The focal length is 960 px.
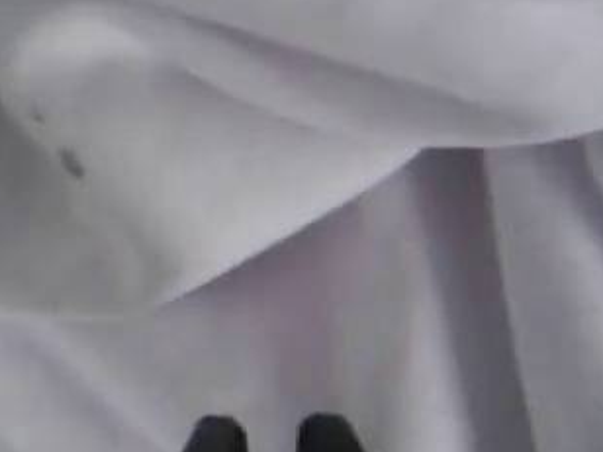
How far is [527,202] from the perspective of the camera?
0.410ft

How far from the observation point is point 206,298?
15.0 centimetres

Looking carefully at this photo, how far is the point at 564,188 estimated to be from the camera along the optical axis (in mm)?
123

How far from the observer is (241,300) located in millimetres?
149

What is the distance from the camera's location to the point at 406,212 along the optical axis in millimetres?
139

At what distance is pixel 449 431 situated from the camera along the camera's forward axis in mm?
138

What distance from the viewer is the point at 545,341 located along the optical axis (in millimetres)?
127

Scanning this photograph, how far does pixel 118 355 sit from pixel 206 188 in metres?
0.04

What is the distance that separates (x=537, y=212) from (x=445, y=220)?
0.02m

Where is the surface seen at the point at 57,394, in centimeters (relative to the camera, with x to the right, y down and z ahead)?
(-4.1, 2.8, 16.1)

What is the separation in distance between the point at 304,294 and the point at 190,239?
0.02 m

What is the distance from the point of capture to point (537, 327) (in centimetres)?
12.7

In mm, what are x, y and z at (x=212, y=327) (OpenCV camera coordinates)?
(-14, 16, 150)

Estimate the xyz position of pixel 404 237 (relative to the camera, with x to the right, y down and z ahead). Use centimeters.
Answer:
(1.5, 0.2, 13.9)

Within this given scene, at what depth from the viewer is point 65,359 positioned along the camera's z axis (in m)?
0.16
